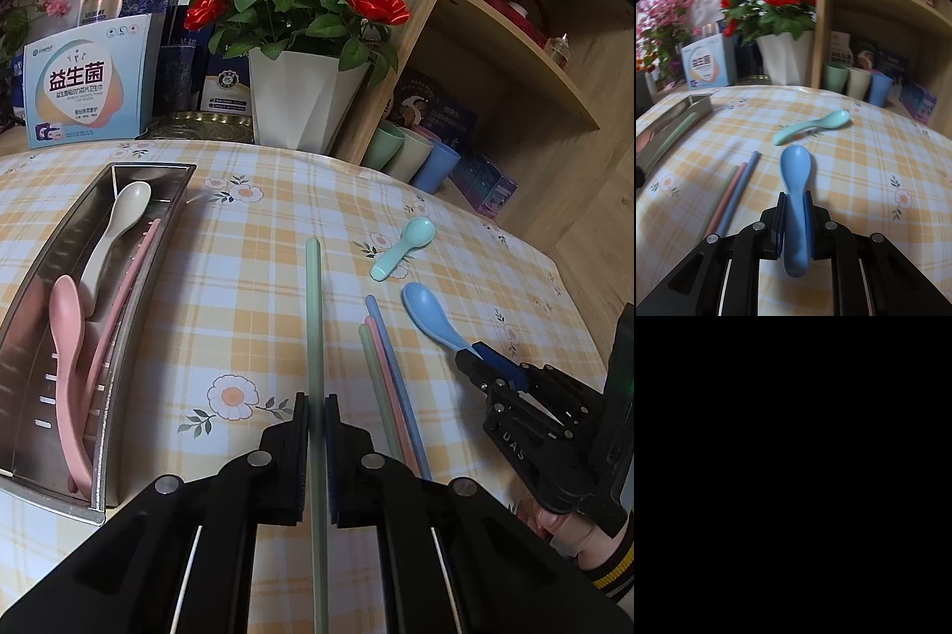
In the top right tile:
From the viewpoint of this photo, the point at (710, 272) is 0.043 m away.
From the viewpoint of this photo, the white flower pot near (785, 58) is 0.326 m away.
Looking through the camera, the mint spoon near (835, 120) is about 0.250 m away.
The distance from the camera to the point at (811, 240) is 0.072 m.
